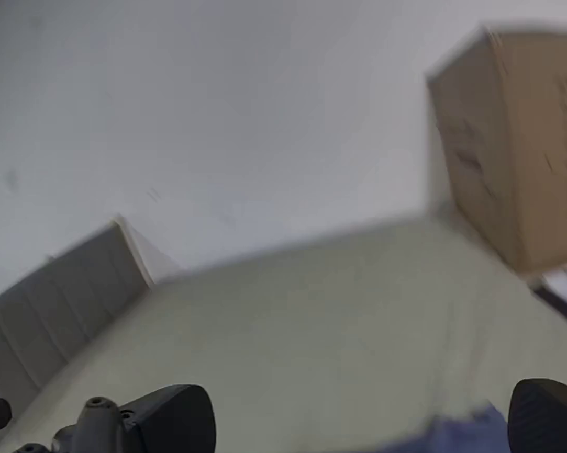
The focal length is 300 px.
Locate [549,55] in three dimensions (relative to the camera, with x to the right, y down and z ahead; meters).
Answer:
(0.450, -0.334, 0.328)

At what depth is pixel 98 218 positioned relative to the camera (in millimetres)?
1501

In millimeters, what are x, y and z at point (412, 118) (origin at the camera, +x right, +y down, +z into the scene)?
(456, -410, 982)

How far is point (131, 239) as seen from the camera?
57.42 inches

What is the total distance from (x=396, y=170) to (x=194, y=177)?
84.0cm

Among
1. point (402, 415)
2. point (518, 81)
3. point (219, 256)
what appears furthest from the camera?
point (219, 256)

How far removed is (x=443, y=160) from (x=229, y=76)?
0.899m

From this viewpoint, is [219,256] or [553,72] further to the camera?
[219,256]

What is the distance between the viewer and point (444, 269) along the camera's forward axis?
62.7 cm

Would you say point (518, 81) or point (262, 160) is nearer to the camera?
point (518, 81)

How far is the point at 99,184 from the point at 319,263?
1.261 meters

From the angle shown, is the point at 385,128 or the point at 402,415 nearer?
the point at 402,415

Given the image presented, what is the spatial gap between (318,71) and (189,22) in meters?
0.614

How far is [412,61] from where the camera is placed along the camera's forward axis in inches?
36.03

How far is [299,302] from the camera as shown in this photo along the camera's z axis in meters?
0.748

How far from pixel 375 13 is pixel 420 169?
0.629 metres

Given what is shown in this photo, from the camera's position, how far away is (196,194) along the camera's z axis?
1.300 metres

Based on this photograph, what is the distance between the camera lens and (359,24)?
0.919 meters

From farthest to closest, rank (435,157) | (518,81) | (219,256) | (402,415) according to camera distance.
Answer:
1. (219,256)
2. (435,157)
3. (518,81)
4. (402,415)

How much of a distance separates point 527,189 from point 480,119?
214 mm

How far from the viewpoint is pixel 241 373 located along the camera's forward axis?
554mm

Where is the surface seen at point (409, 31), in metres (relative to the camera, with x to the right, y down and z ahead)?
(0.411, -0.731, 0.879)

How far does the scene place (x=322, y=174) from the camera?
3.730 ft
